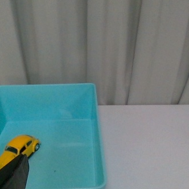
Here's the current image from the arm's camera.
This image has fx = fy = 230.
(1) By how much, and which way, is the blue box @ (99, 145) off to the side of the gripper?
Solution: 0.1 inches left
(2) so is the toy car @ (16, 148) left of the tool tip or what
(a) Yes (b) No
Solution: a
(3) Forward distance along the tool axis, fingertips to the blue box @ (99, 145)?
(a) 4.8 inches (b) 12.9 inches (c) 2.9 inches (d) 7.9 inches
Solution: d
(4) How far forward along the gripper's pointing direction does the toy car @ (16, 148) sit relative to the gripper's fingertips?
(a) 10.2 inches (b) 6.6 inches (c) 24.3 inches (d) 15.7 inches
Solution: a
